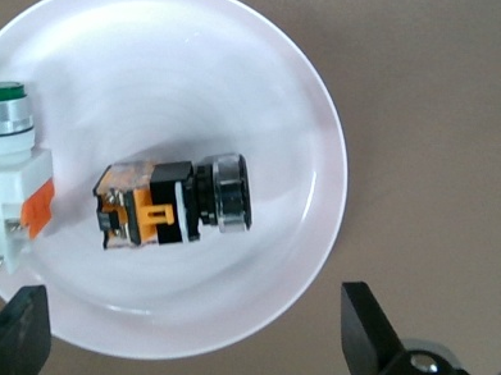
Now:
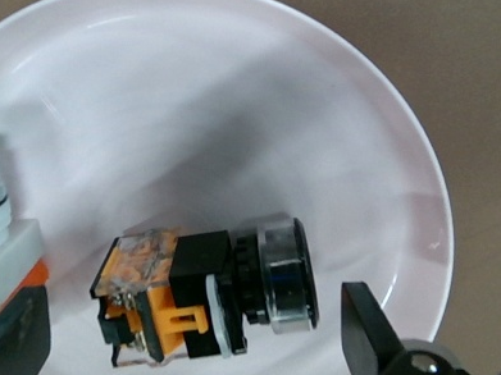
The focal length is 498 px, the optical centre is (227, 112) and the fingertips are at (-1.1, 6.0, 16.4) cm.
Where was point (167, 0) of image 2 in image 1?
out of view
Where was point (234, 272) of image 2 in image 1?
[195, 184]
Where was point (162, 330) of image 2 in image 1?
[141, 222]
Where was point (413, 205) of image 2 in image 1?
[323, 154]
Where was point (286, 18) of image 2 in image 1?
[242, 12]
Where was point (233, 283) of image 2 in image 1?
[194, 189]
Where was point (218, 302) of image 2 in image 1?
[183, 202]
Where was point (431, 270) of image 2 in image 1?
[332, 200]
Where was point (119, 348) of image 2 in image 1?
[109, 237]
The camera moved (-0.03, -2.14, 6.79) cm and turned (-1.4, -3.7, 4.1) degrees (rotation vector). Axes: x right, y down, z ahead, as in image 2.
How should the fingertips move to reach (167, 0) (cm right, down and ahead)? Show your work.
In image 1: out of view, so can't triangulate
Estimated depth ≈ 15.3 cm
Right of the camera = (x − centre x) × depth / focal length = (167 − 227) × 15.3 / 498 = -1.8 cm
Down from the camera = (y − centre y) × depth / focal length = (0 − 112) × 15.3 / 498 = -3.4 cm
Offset = (right, down, depth) − fingertips = (-1.8, -3.4, 15.3) − (-1.1, 6.0, 16.4) = (-0.7, -9.4, -1.1) cm
If I closed now, would that point be between the fingertips? no
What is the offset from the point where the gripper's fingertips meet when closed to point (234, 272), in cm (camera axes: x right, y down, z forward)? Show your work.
In image 1: (195, 184)
Lens distortion: small
Corrected for the turn = (195, 184) rotated by (1.4, 3.7, -4.1) degrees = (232, 172)
Parallax in y = 172 − 272 = -100 px
Pixels from centre = 172 − 112 = 60 px
Depth = (focal length × move down − pixels from centre × move ahead) / parallax = (498 × (-2.14) − 60 × 6.79) / (-100) = (-1065.72 − 407.4) / (-100) = -1473.12 / (-100) = 14.7 cm
Right of the camera = (x − centre x) × depth / focal length = (234 − 227) × 14.7 / 498 = 0.2 cm
Down from the camera = (y − centre y) × depth / focal length = (272 − 112) × 14.7 / 498 = 4.7 cm
Offset = (right, down, depth) − fingertips = (0.2, 4.7, 14.7) − (-1.1, 6.0, 16.4) = (1.3, -1.3, -1.7) cm
If I closed now, would that point be between the fingertips? maybe
